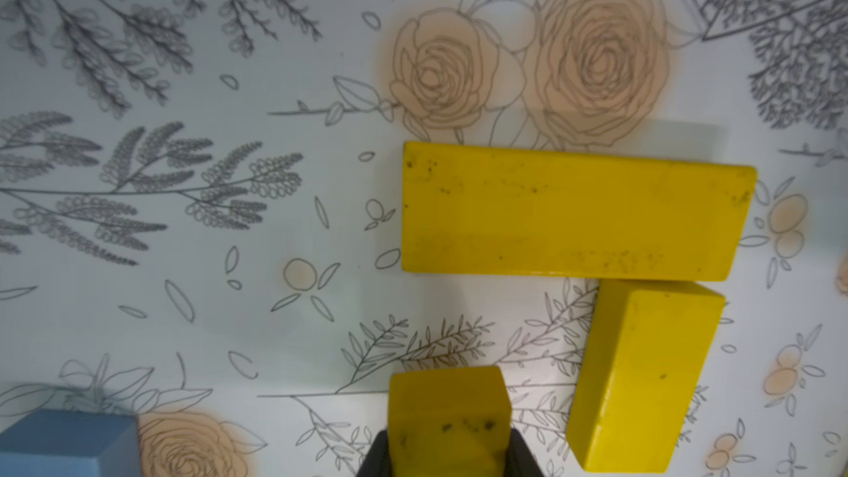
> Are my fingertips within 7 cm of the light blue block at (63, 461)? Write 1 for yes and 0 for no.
0
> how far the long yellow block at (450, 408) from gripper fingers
2.1 cm
